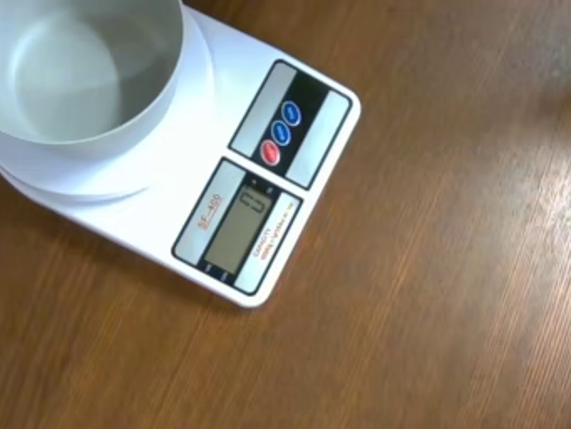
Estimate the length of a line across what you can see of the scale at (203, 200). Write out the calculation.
True size ≈ 15.3 cm
Opposite edges: (105, 235), (212, 19)
Size in pixels = sqrt((212 - 105)^2 + (235 - 19)^2) = 241 px
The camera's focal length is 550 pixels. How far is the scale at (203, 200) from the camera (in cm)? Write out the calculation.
Depth = focal length * true size / size in pixels = 550 * 15.3 / 241 = 34.9 cm
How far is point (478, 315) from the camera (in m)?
0.339
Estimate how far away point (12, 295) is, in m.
0.331
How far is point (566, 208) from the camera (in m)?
0.354
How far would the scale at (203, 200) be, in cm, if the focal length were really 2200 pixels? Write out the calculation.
Depth = focal length * true size / size in pixels = 2200 * 15.3 / 241 = 139.7 cm
